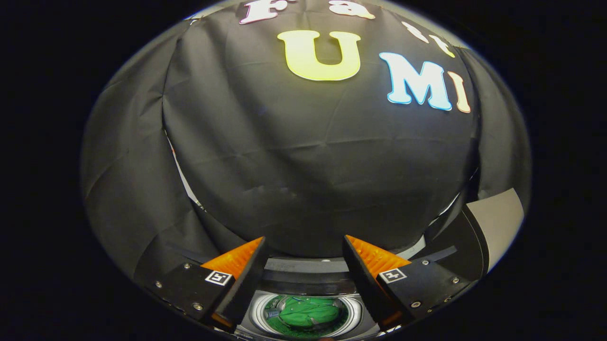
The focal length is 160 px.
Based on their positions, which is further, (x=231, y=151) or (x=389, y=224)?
(x=389, y=224)

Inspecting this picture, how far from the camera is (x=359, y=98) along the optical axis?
0.50m

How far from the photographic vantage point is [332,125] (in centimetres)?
54.3

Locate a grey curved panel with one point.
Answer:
(498,222)

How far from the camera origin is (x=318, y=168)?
0.62 m

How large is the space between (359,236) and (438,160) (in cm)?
69.9

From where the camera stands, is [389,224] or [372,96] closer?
[372,96]

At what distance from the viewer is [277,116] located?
1.642ft

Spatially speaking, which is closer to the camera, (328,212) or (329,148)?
(329,148)

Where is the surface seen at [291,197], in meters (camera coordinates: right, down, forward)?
(-0.069, 0.103, 0.670)

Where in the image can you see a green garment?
[308,314]

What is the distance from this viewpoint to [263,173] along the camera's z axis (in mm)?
593

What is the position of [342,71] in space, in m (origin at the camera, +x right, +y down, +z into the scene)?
(0.131, -0.457, 0.444)

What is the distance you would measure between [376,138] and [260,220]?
67.1cm

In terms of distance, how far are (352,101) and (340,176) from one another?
0.35m

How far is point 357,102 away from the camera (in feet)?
1.66

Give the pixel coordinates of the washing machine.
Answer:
(303, 284)

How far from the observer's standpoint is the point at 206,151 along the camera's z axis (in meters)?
0.47

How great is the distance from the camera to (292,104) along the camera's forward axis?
0.49 m

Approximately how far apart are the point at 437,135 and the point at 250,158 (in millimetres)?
855
